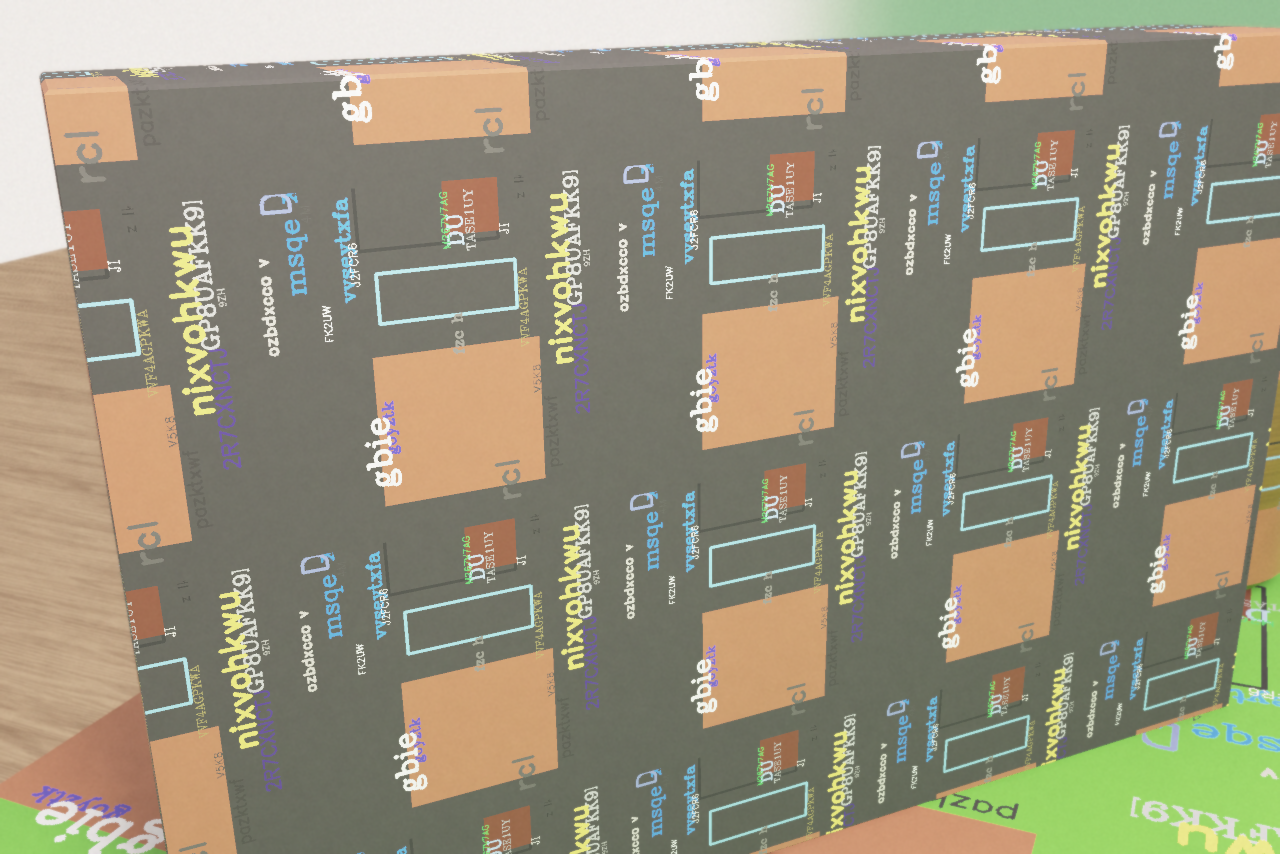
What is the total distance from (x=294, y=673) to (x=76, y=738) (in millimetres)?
169

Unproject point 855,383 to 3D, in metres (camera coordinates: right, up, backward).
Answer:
(0.050, 0.010, -0.303)

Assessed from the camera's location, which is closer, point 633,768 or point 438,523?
point 438,523

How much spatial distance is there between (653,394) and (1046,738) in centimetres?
17.1

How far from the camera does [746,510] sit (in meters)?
0.301

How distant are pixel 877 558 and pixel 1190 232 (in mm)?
117

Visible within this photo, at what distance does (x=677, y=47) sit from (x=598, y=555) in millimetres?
120

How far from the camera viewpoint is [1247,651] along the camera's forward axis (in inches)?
16.98

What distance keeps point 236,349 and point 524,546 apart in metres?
0.075

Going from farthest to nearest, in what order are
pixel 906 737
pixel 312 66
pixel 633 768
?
pixel 906 737
pixel 633 768
pixel 312 66

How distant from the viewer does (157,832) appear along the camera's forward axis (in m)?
0.349

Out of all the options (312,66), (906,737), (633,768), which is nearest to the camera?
(312,66)

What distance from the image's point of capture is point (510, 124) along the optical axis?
0.250m

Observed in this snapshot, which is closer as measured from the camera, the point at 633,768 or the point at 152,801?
the point at 633,768

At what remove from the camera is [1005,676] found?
0.353 meters

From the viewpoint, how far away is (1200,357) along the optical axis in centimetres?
34.8

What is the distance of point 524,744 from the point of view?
0.294 metres

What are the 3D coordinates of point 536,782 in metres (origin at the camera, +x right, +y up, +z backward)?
(-0.024, -0.082, -0.299)

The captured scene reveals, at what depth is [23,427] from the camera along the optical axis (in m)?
3.254

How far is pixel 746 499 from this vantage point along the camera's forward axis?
0.983 feet

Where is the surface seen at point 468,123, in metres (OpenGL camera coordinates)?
(-0.033, 0.058, -0.247)

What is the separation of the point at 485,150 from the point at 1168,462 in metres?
0.213

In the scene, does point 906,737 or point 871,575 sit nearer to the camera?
point 871,575
